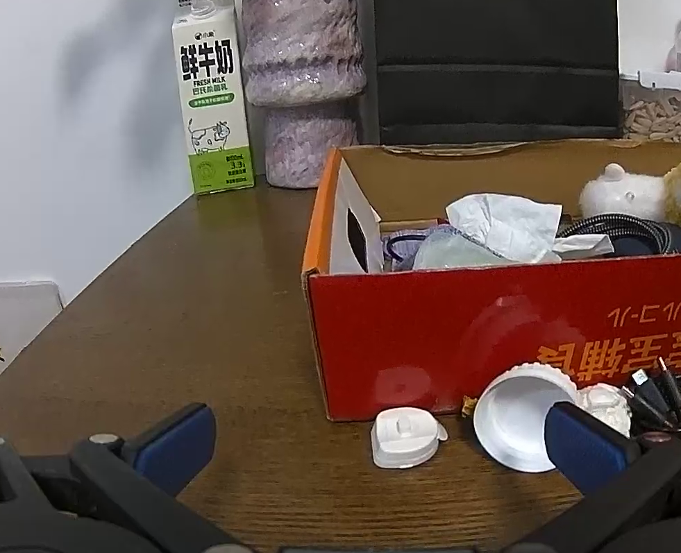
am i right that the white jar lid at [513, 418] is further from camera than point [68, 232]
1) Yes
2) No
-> 2)
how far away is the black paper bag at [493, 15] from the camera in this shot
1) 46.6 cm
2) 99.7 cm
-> 1)
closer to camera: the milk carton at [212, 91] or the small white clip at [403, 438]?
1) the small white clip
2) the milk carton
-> 1)
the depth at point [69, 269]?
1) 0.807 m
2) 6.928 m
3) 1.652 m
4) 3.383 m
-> 1)
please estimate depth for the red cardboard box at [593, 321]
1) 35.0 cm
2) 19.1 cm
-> 2)
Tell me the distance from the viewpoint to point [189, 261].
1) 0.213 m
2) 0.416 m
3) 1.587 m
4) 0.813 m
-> 2)
